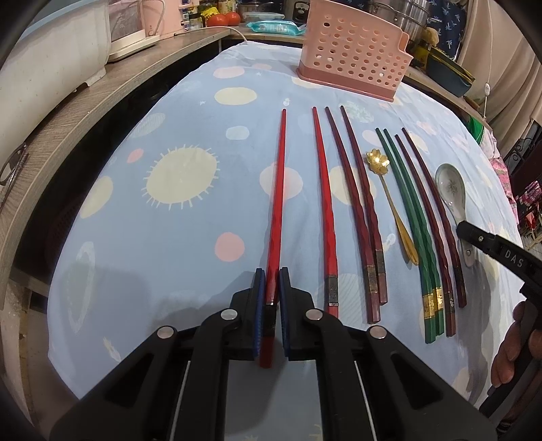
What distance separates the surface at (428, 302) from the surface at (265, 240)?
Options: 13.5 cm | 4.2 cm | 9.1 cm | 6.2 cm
13.5 cm
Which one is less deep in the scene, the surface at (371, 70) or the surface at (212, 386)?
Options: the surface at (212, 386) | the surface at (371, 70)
the surface at (212, 386)
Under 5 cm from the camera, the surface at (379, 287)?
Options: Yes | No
No
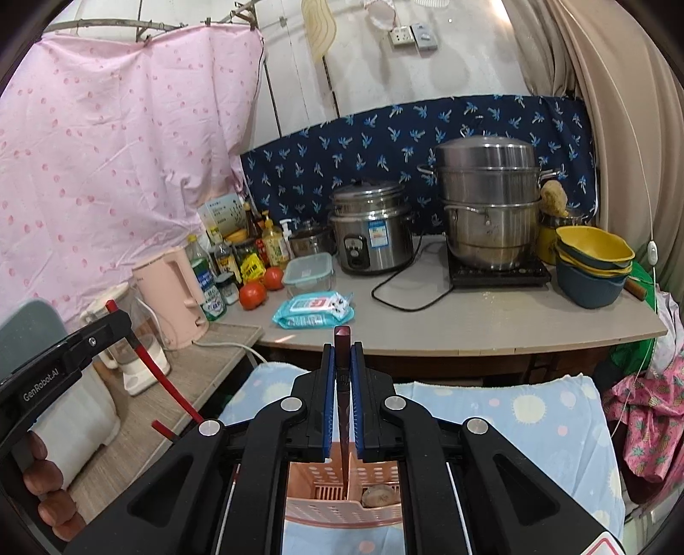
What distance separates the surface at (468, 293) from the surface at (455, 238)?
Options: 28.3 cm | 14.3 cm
14.3 cm
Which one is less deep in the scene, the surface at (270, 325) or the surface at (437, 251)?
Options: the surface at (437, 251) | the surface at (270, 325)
the surface at (270, 325)
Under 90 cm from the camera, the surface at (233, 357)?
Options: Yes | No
Yes
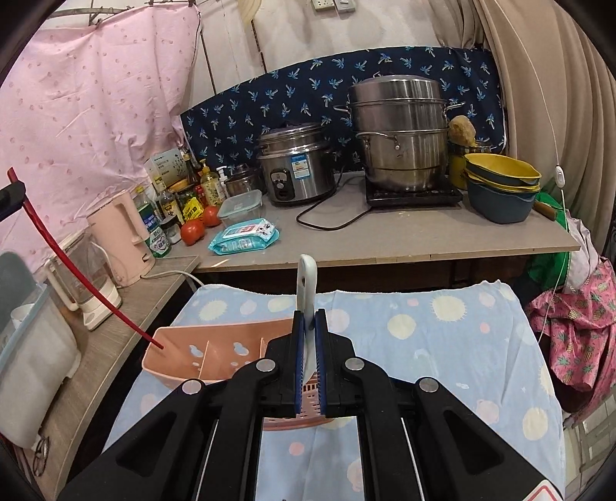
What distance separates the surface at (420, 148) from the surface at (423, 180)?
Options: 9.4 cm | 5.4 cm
9.4 cm
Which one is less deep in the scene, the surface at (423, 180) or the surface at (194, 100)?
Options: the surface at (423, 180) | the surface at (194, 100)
the surface at (423, 180)
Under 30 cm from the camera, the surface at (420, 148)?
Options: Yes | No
No
